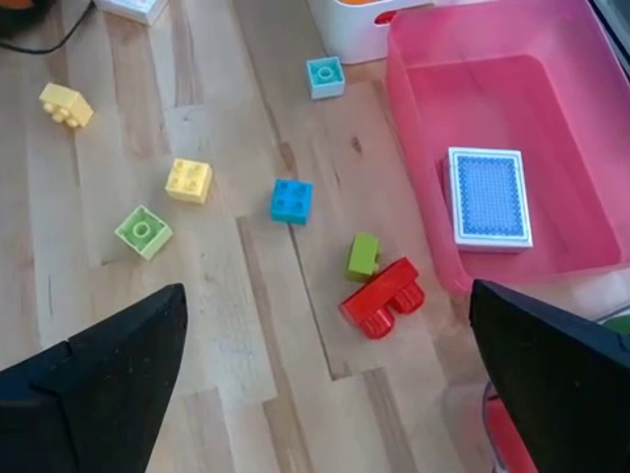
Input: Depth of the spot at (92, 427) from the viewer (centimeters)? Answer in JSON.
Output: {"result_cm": 6.4}
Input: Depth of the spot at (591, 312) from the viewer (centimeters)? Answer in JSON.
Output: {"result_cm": 36.5}
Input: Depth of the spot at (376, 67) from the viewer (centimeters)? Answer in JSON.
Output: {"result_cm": 43.9}
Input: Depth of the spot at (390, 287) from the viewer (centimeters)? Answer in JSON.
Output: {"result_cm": 33.2}
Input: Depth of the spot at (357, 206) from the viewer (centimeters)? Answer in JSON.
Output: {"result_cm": 38.7}
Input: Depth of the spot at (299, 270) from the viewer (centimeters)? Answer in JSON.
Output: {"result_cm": 36.6}
